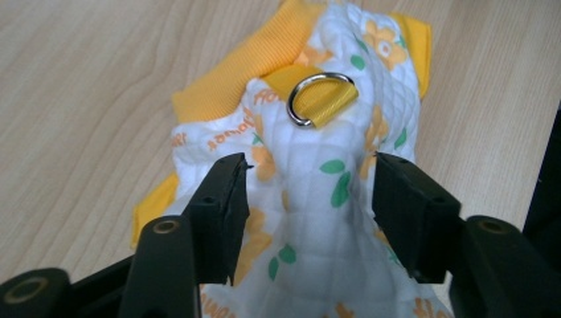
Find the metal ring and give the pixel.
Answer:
[294,94]

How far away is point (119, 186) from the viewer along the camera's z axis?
170 millimetres

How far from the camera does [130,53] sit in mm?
187

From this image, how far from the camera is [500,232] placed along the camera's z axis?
6.1 centimetres

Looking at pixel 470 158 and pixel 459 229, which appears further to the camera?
pixel 470 158

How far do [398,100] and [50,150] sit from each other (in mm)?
201

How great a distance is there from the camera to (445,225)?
2.69 inches

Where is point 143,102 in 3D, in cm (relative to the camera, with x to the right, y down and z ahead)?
(-8.6, -3.5, 18.1)

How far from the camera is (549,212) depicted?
23.7 cm

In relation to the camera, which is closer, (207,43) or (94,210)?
(94,210)

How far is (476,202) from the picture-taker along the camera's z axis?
6.68 inches

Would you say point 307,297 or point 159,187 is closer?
point 307,297

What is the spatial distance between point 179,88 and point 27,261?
13.2 cm

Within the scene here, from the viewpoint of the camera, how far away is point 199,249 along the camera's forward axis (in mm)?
71

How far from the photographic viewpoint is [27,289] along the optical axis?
50mm

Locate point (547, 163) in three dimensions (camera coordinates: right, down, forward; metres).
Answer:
(0.251, 0.005, 0.266)

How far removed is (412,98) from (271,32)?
0.254 feet

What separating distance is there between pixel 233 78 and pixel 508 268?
0.406ft
